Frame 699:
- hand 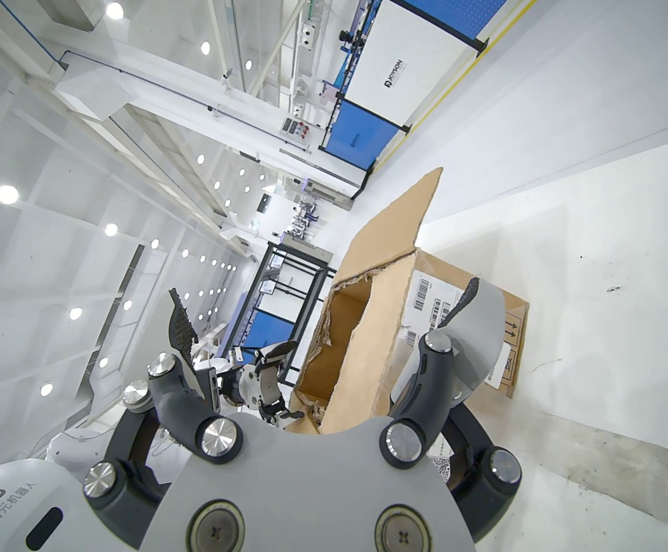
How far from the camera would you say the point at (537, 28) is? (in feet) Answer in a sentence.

The point at (537, 28) sits about 4.5 feet away.

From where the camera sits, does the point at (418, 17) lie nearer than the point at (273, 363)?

nope

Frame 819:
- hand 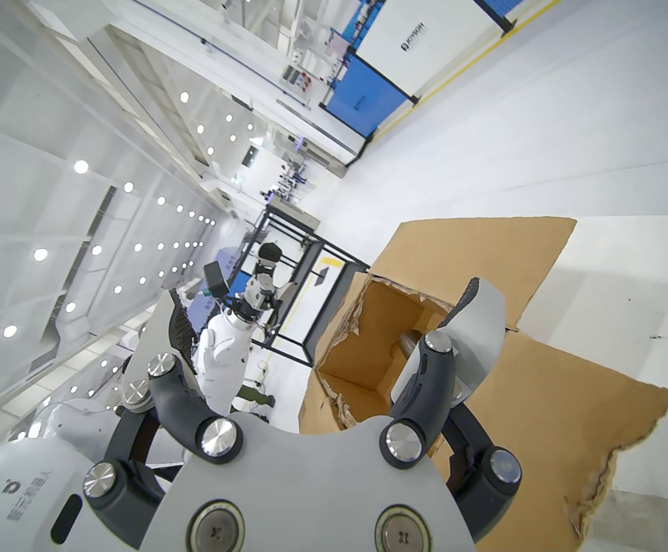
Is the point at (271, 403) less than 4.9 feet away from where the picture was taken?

nope

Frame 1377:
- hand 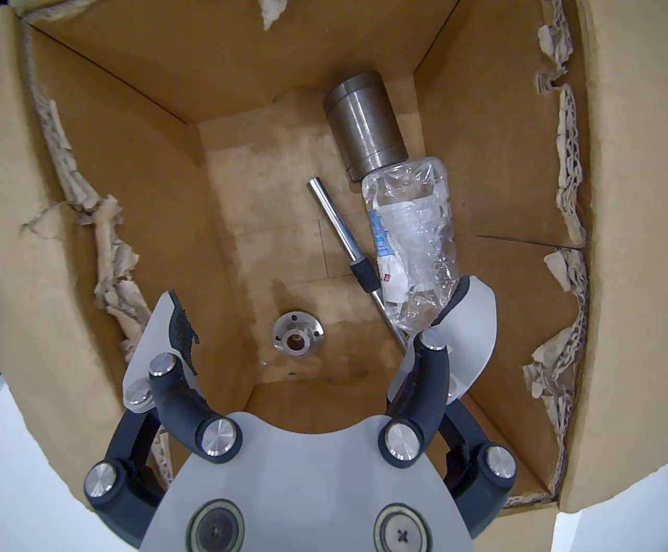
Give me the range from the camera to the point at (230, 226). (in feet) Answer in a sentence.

The camera is 2.0 feet from the point at (230, 226).

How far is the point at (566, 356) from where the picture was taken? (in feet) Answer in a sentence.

Its depth is about 0.9 feet.

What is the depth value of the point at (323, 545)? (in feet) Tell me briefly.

0.3 feet, roughly.

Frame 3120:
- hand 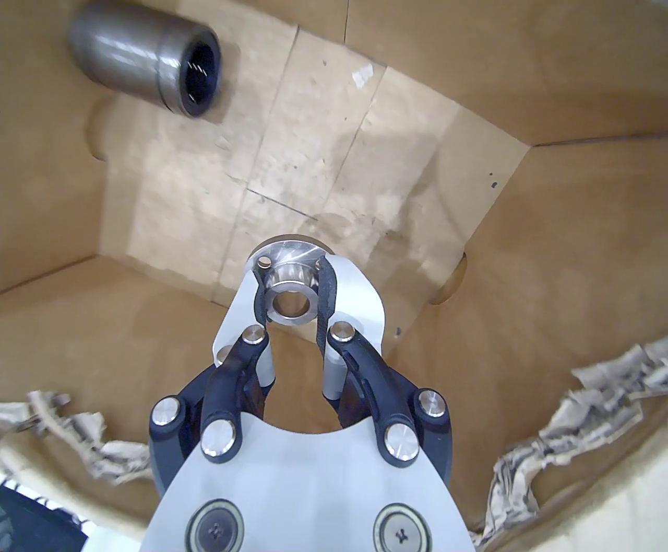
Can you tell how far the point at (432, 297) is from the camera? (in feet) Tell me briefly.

Maybe 0.7 feet.

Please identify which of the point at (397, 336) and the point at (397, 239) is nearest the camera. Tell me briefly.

Going with the point at (397, 239).

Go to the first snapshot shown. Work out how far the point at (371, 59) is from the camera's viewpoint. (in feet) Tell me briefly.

Depth: 9.1 feet.

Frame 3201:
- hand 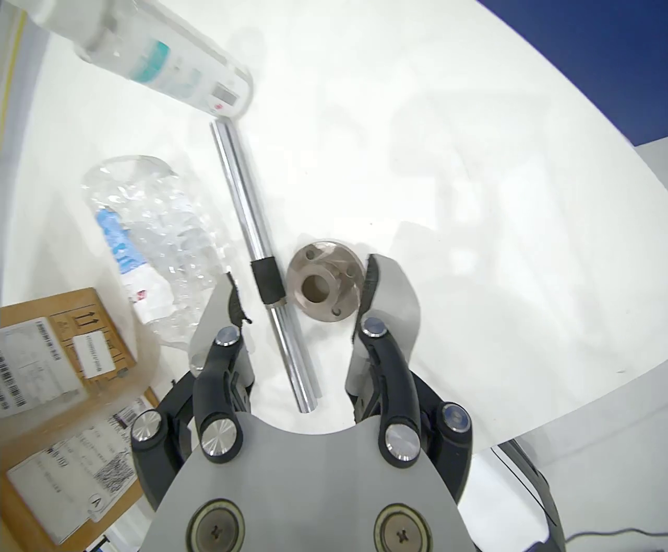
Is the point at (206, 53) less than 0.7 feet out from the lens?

yep

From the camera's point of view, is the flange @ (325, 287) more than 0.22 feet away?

yep

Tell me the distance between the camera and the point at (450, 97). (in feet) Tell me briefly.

About 0.4 feet from the camera.

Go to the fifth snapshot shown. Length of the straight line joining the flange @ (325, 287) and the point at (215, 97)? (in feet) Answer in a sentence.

I get 0.5 feet.

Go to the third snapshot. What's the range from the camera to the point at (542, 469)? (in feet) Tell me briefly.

About 1.1 feet.

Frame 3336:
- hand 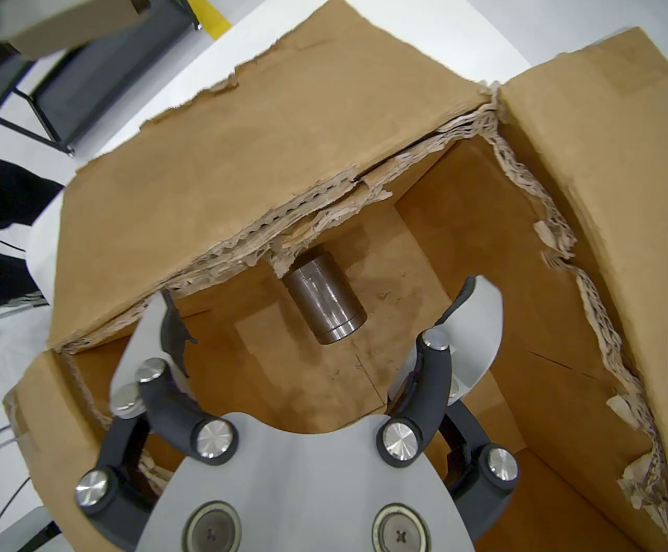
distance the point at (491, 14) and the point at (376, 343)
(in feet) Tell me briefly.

Just about 4.5 feet.

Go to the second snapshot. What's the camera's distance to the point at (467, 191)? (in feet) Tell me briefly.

Around 5.2 feet.

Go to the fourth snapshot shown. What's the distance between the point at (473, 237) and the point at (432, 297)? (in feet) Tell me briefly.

0.2 feet

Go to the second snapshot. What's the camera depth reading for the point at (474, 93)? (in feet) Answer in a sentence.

It's about 6.6 feet away.

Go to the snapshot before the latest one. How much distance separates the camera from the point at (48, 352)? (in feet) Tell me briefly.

Somewhere near 0.8 feet.

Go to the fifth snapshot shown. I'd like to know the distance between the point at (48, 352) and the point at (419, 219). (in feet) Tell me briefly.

Estimated: 1.2 feet.

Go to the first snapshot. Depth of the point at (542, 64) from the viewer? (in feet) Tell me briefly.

Estimated at 4.1 feet.

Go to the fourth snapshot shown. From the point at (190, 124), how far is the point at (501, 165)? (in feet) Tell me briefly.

Roughly 0.8 feet in a straight line.

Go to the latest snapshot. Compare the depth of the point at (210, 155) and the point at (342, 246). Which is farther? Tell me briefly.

the point at (342, 246)

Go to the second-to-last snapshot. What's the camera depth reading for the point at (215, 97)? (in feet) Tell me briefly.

About 0.5 feet.

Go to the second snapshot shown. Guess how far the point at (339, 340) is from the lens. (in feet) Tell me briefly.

Looks like 1.7 feet.

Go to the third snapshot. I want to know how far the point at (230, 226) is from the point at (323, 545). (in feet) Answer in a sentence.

They're about 1.9 feet apart.

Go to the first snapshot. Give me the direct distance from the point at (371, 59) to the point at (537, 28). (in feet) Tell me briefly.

About 6.1 feet, straight-line.

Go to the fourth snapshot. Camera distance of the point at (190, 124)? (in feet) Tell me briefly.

Somewhere near 0.6 feet.

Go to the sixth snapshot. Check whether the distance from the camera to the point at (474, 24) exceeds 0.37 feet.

yep

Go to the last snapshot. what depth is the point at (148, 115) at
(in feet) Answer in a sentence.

That's 0.9 feet.

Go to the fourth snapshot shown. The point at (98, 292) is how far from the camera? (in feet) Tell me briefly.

Approximately 0.6 feet.

